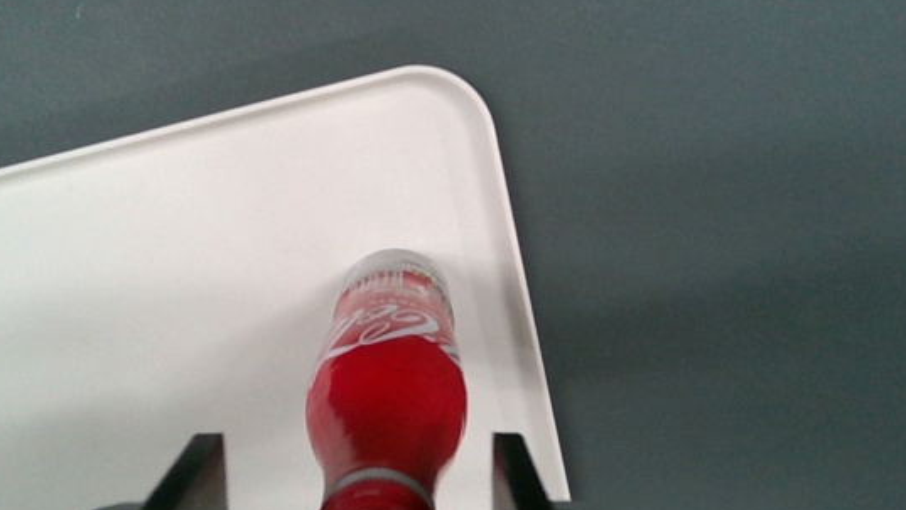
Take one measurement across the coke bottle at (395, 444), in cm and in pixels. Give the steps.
True span ≈ 4.0 cm
Opposite edges: (311, 444), (459, 444)
Span in pixels = 459 − 311 = 148 px
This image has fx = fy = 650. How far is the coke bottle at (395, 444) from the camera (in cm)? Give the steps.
Distance from the camera = focal length × true span / span in pixels = 650 × 4.0 / 148 = 17.6 cm
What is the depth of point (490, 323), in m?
0.311
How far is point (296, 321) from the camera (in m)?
0.312
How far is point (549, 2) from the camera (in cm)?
28.6
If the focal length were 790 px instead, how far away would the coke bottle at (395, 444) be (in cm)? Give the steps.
Distance from the camera = focal length × true span / span in pixels = 790 × 4.0 / 148 = 21.4 cm
